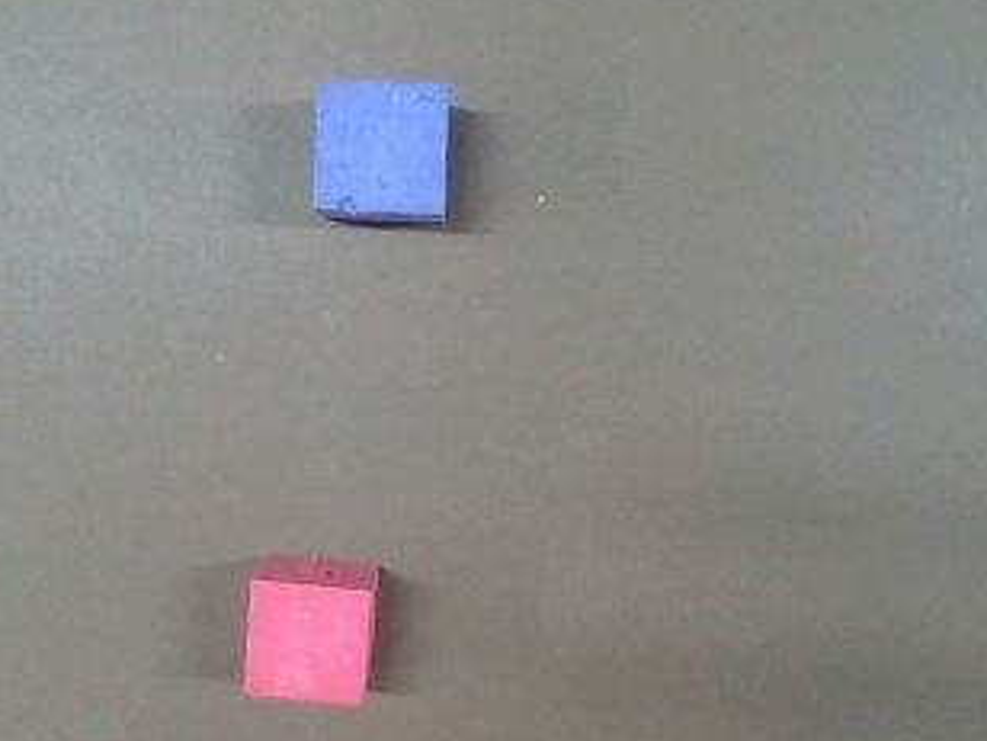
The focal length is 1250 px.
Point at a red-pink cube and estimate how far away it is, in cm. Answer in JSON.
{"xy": [309, 630], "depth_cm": 60.9}
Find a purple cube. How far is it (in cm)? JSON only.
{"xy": [386, 152], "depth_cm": 57.2}
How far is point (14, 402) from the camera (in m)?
0.655
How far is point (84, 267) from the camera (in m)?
0.642
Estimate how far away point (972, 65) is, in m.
0.611
